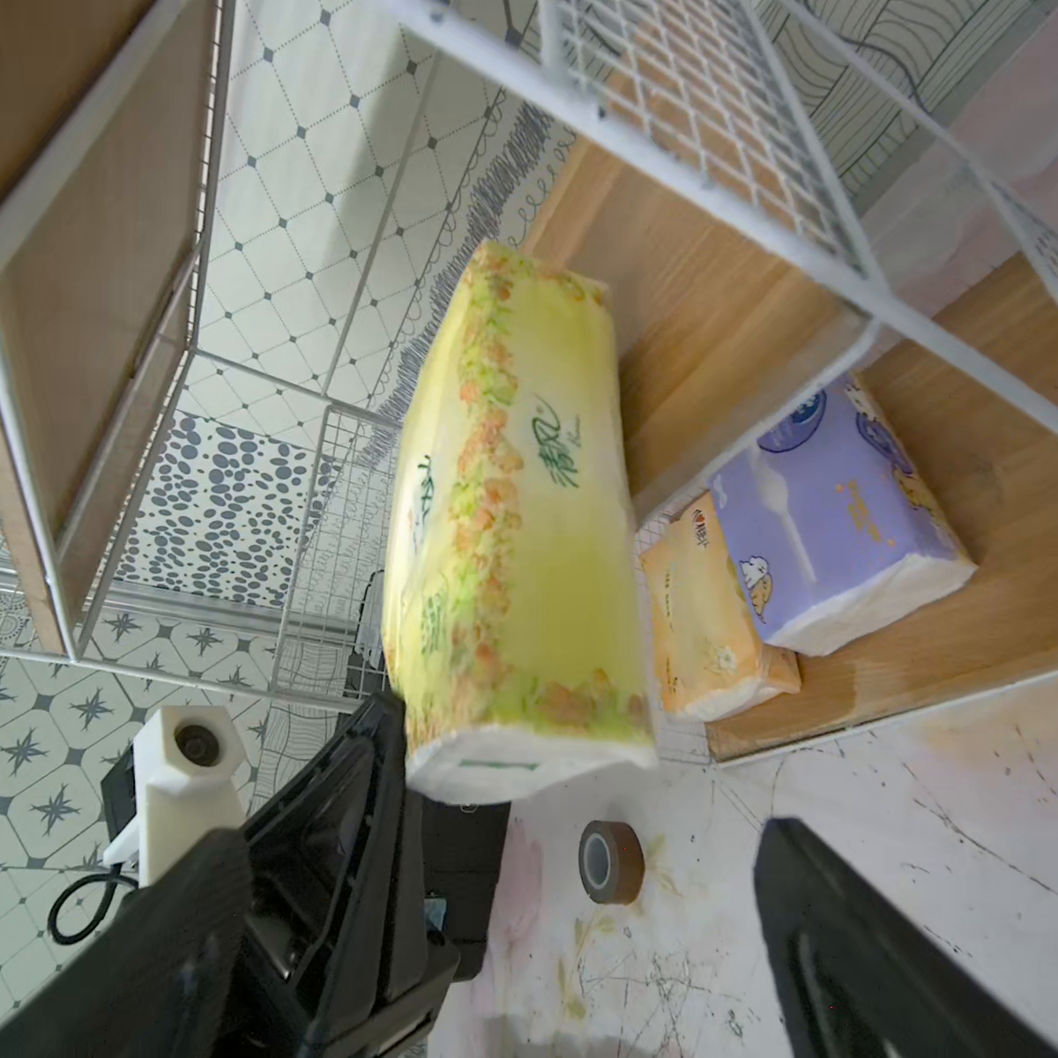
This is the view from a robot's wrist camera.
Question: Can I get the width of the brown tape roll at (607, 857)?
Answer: 5.8 cm

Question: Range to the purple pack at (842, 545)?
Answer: 30.3 cm

